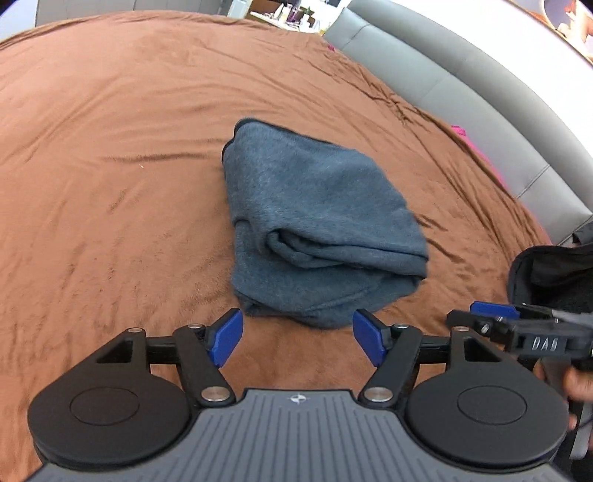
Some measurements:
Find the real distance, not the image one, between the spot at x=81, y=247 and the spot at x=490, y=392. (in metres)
0.327
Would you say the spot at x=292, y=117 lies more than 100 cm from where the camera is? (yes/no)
No
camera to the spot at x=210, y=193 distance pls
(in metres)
0.321
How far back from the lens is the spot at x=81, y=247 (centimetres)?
21.5
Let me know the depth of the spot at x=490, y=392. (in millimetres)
51
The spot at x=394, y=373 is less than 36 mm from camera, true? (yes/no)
No
